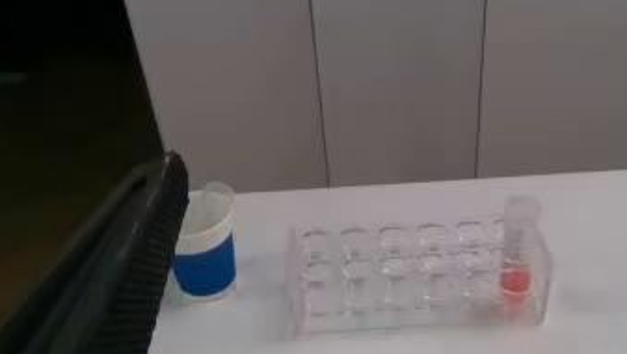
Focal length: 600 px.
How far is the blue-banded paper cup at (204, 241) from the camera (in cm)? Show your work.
Actual size ≈ 11.4 cm
Endpoints: (204, 187), (204, 300)
Size in pixels = 300 − 187 = 113 px
Distance = focal length × actual size / size in pixels = 600 × 11.4 / 113 = 60.5 cm
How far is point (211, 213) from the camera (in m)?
0.587
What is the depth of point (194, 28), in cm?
123.0
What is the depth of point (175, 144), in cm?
132.9
